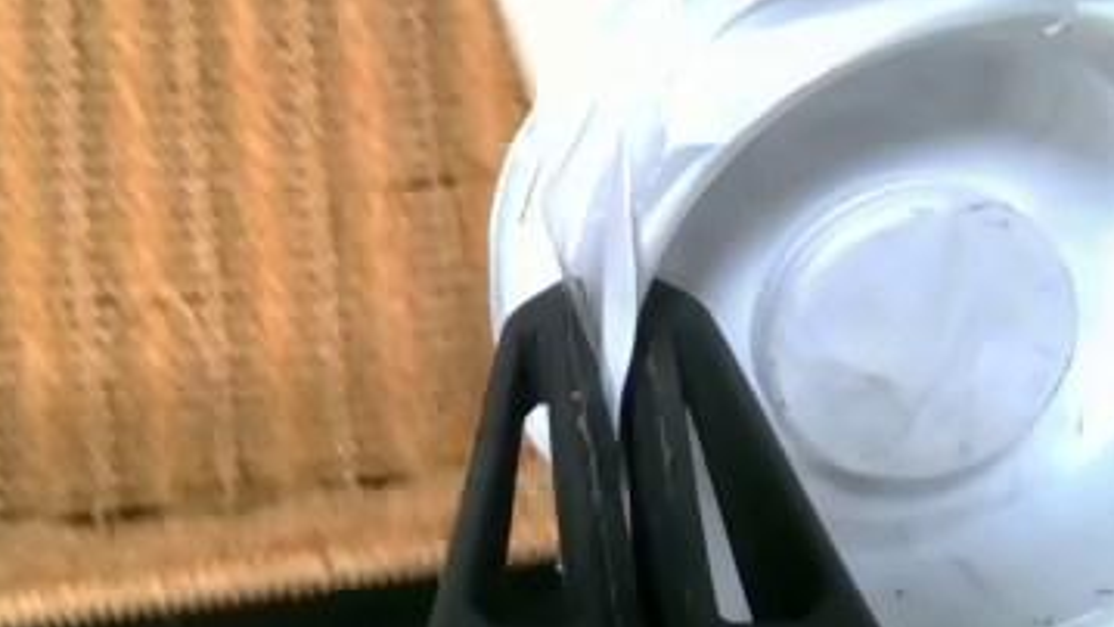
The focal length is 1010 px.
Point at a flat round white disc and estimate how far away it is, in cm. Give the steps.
Pixel: (1003, 339)
Edges: (758, 332), (1072, 332)
Size in the image = 1072 - 758 = 314 px
True size: about 4.4 cm
Depth = focal length * true size / size in the image = 1010 * 4.4 / 314 = 14.2 cm
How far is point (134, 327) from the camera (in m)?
0.250
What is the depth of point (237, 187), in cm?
25.3
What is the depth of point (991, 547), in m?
0.141
